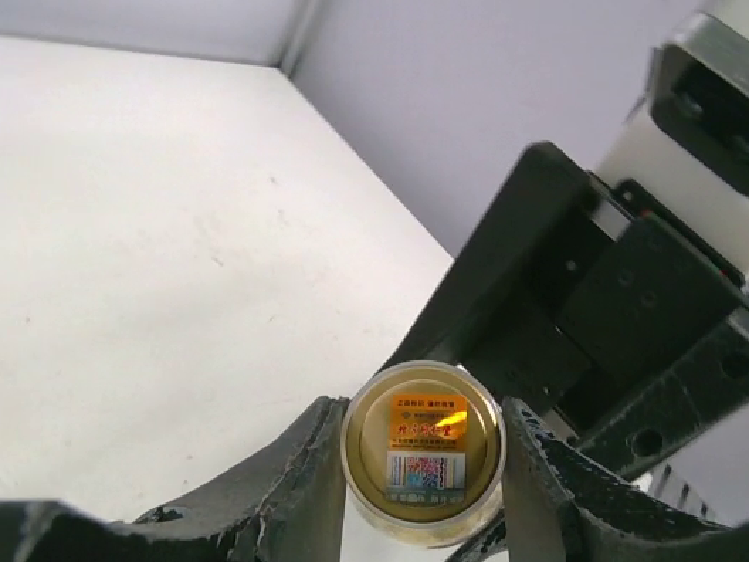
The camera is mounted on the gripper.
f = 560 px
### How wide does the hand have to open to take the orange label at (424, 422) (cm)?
1.8 cm

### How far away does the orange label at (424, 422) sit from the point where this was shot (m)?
0.132 m

